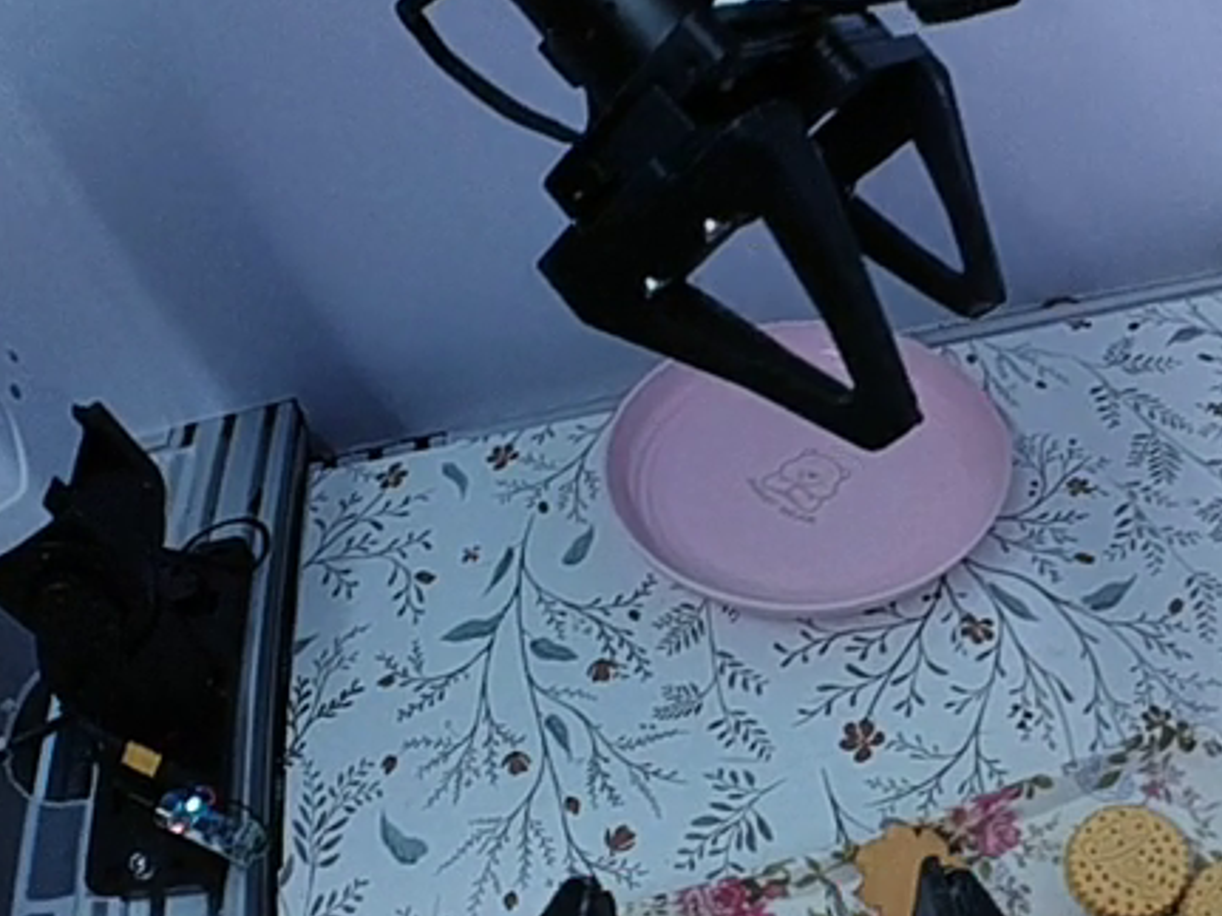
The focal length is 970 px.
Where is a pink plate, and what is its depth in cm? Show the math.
Location: (766, 511)
Edges: (612, 501), (1010, 464)
Size in pixels = √((1010 − 612)² + (501 − 464)²) = 400 px
Physical size ≈ 19.2 cm
Depth = focal length × physical size / size in pixels = 970 × 19.2 / 400 = 46.6 cm
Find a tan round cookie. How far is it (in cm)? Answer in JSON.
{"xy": [1127, 852], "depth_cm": 31.5}
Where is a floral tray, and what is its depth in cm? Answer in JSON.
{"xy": [766, 914], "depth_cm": 32.1}
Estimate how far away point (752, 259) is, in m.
0.581
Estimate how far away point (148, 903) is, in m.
0.318
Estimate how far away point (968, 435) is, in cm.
48.0
